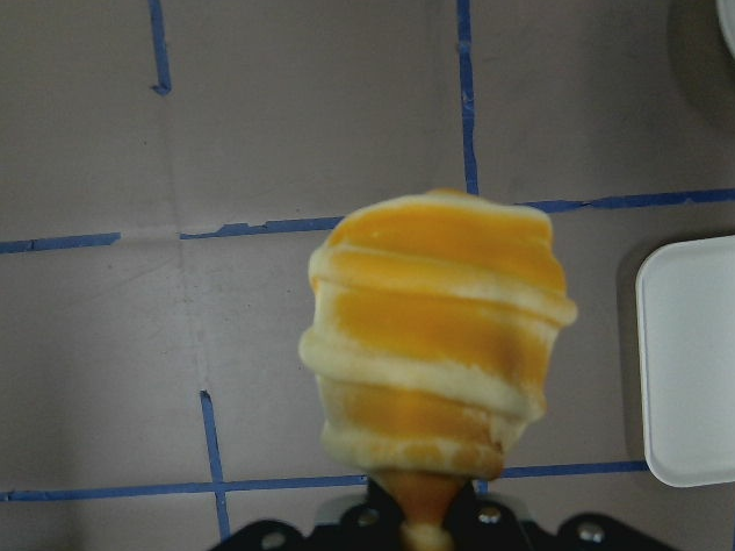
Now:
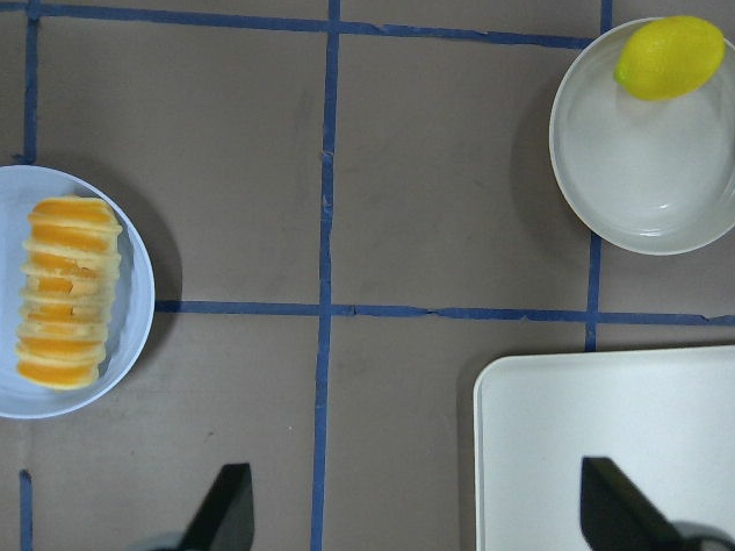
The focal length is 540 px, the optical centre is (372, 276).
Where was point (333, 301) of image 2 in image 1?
hidden
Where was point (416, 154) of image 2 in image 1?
[561, 31]
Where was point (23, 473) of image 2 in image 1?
[203, 394]
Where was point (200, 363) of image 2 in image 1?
hidden
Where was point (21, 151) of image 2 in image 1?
[157, 83]
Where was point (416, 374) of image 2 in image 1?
[572, 270]
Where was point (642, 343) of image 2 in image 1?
out of view
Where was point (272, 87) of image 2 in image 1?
out of view
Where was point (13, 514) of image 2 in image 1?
[198, 430]
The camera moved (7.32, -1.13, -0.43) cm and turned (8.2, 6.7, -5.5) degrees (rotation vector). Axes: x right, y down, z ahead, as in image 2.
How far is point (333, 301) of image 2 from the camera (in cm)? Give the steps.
Match in image 1: hidden, so can't triangulate
Depth ≈ 46.4 cm
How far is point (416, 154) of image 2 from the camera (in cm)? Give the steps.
Match in image 1: (561, 31)
Lens distortion: small
With the camera's turn undone = (561, 31) rotated by (-8.2, -6.7, 5.5) degrees = (502, 140)
Parallax in x = 502 - 416 = 86 px
Pixels from centre = 502 - 372 = 130 px
Depth = (focal length * move right - pixels from centre * move ahead) / parallax = (540 * 7.32 - 130 * (-0.43)) / 86 = (3952.8 - (-55.9)) / 86 = 4008.7 / 86 = 46.6 cm
